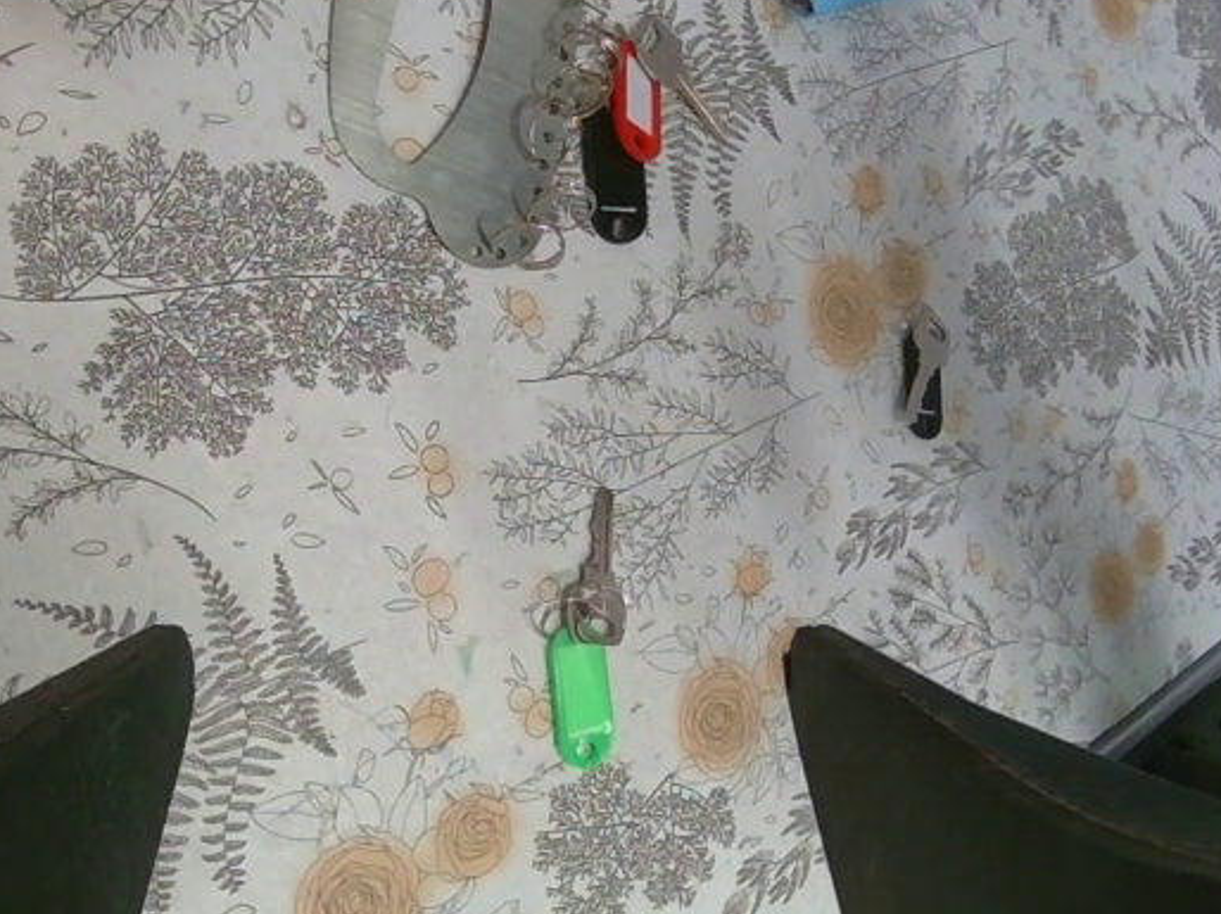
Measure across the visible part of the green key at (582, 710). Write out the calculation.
Real size ≈ 4.4 cm
Edges: (575, 640), (589, 767)
Size in the image = √((589 - 575)² + (767 - 640)²) = 128 px
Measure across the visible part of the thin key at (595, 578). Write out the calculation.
Real size ≈ 5.1 cm
Edges: (595, 494), (595, 644)
Size in the image = 644 - 494 = 150 px
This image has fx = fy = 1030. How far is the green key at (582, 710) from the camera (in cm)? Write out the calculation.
Depth = focal length · real size / size in the image = 1030 · 4.4 / 128 = 35.4 cm
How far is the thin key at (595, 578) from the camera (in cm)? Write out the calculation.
Depth = focal length · real size / size in the image = 1030 · 5.1 / 150 = 35.0 cm
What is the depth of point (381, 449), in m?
0.310
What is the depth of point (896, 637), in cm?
42.3
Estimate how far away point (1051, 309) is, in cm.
48.8
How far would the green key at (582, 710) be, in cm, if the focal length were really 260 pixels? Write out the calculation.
Depth = focal length · real size / size in the image = 260 · 4.4 / 128 = 8.9 cm
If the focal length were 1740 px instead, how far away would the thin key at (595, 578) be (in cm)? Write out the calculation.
Depth = focal length · real size / size in the image = 1740 · 5.1 / 150 = 59.2 cm
